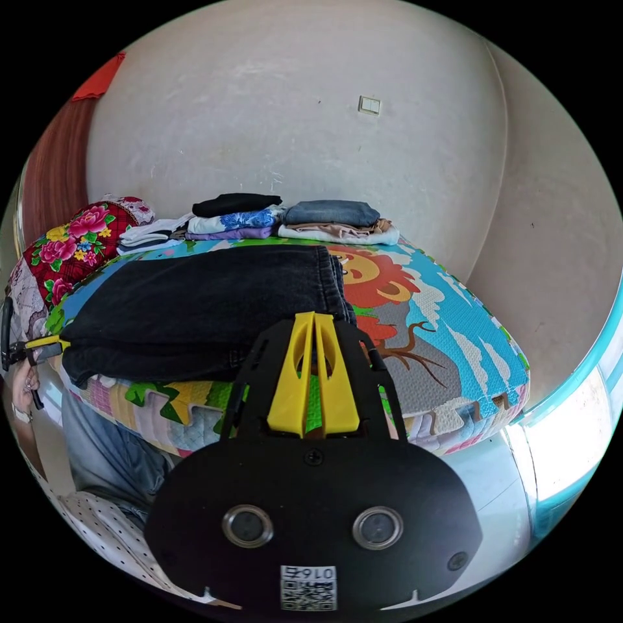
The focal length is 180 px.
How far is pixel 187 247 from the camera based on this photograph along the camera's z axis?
2.386 feet

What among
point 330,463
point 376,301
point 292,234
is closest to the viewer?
point 330,463

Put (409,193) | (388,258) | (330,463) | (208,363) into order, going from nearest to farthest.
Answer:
(330,463) < (208,363) < (388,258) < (409,193)

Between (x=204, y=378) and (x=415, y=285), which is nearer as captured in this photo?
(x=204, y=378)

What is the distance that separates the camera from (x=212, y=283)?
338 mm

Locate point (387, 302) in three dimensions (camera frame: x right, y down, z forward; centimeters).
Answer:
(17.7, -3.5, 41.7)

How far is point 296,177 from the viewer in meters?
0.983

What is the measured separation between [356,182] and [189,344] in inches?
51.36

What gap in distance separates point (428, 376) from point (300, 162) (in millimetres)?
1300

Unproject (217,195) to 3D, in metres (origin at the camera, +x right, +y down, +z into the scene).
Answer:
(-0.678, -0.857, 1.008)

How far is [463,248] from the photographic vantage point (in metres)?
1.279

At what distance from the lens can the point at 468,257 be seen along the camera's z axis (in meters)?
1.330

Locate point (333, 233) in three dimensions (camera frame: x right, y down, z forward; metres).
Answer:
(0.087, -0.382, 0.784)

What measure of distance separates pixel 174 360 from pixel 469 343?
0.563m

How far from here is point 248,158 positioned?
875mm

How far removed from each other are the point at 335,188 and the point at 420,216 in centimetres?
68.5

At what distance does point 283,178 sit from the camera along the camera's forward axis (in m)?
0.985

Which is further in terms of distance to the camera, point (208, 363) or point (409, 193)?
point (409, 193)

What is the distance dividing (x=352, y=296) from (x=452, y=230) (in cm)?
148.6

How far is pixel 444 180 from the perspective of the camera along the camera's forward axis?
0.920 metres

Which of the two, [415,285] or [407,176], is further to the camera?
[407,176]

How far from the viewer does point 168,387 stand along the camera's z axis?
227 mm

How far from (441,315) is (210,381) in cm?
50.8
